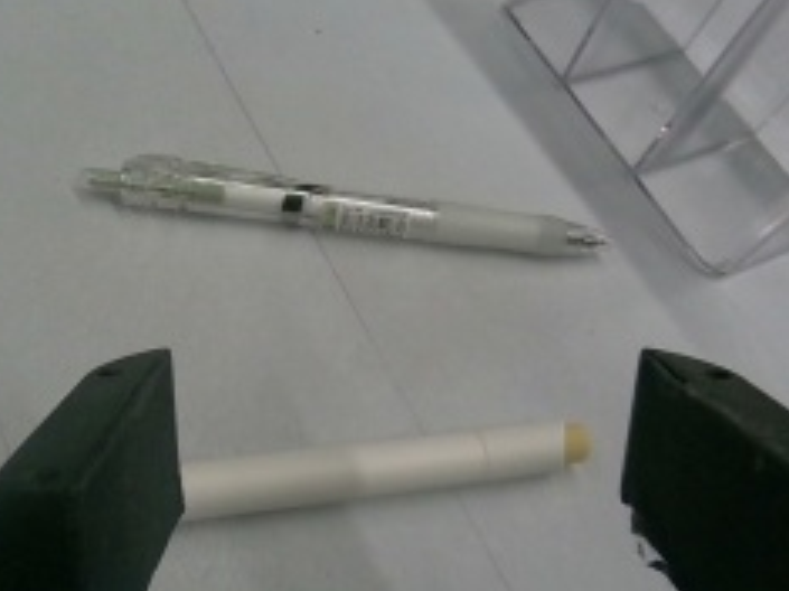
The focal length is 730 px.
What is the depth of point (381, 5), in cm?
25.2
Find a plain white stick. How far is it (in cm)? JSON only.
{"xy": [236, 485], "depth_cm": 16.4}
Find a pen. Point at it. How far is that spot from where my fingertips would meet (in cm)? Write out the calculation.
Where the fingertips would meet: at (395, 400), depth ≈ 11.2 cm
Pen: at (159, 183), depth ≈ 19.7 cm
Forward = object depth − fingertip depth = 19.7 − 11.2 = 8.5 cm
Right of the fingertips ≈ -5.7 cm
Down from the fingertips ≈ -5.4 cm
Straight-line distance = √(forward² + right² + down²) = √(8.5² + (-5.7)² + (-5.4)²) = 11.6 cm
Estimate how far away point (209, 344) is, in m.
0.186
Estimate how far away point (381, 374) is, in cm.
18.9
